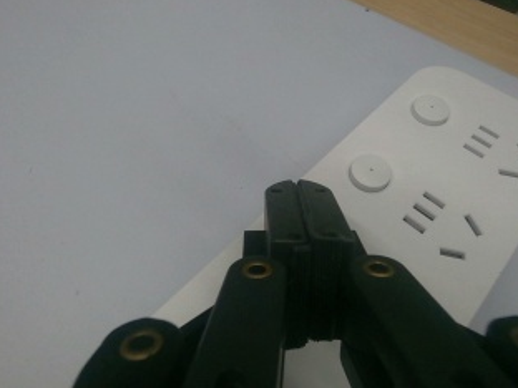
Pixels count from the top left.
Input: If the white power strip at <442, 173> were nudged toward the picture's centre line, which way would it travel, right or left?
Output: left
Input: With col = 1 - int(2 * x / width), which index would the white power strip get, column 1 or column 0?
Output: column 0
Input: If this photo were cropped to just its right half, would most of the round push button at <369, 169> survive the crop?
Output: yes
